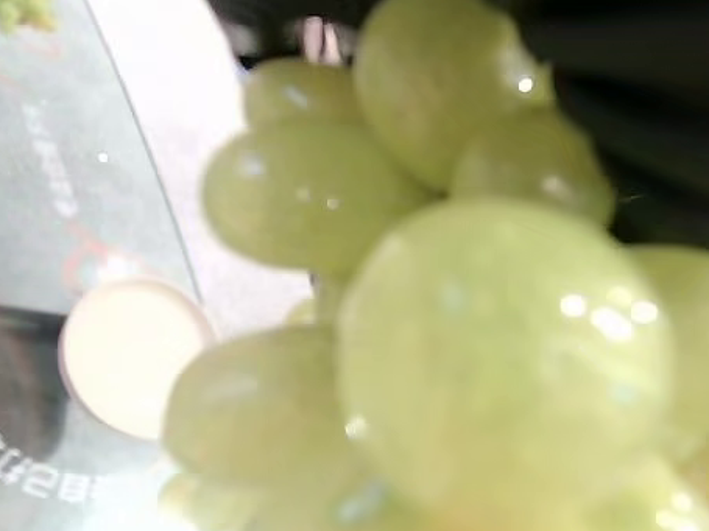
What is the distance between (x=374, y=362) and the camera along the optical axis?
2.38 inches

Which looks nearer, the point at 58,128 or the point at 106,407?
the point at 106,407

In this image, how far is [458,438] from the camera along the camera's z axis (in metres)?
0.053

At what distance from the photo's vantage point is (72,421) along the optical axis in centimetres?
51.5

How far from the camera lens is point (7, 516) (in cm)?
44.1

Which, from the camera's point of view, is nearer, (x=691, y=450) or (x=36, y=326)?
(x=691, y=450)

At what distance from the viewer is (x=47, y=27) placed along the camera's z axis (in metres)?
0.709

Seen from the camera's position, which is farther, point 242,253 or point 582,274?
point 242,253

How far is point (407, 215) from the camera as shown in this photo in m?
0.065

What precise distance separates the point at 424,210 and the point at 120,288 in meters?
0.607

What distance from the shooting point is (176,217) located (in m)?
0.746

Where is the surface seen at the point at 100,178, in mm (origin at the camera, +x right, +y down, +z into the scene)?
(-325, -112, 683)

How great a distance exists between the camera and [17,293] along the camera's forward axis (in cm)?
53.8

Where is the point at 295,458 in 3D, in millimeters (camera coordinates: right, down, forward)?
(-8, 27, 68)

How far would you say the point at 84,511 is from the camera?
48.3 cm

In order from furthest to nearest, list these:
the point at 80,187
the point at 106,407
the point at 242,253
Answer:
1. the point at 80,187
2. the point at 106,407
3. the point at 242,253

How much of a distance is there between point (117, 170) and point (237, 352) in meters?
0.717

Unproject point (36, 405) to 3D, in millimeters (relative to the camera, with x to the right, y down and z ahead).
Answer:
(-298, 134, 500)

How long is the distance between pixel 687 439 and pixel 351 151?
60 millimetres

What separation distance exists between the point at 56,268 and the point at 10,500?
24.0 centimetres

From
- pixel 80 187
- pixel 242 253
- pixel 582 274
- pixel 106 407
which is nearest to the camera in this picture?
pixel 582 274

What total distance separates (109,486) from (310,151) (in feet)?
1.804
